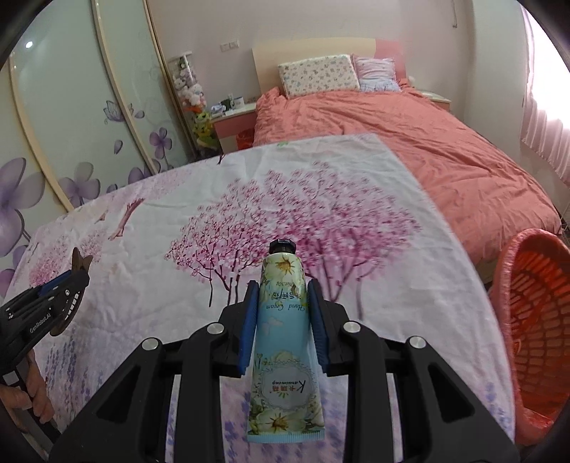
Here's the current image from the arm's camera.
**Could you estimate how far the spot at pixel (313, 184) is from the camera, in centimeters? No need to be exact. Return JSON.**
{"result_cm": 25}

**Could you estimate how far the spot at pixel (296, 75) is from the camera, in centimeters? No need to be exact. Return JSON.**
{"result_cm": 149}

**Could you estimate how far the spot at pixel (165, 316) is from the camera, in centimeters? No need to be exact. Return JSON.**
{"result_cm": 16}

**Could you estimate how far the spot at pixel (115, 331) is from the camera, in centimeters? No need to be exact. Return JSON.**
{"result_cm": 15}

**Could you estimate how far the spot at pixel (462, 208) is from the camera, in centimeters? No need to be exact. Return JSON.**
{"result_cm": 48}

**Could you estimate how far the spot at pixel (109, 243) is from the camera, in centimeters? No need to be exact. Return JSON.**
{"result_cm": 25}

